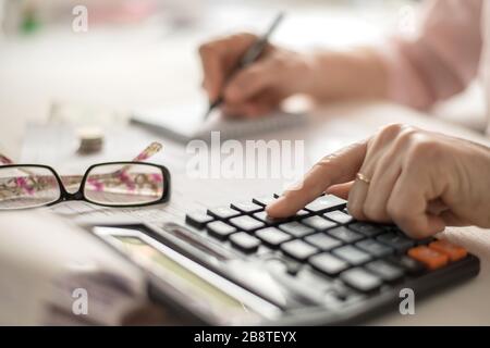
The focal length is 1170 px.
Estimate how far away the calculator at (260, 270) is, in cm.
70.5
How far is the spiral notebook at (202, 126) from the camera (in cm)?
100.7
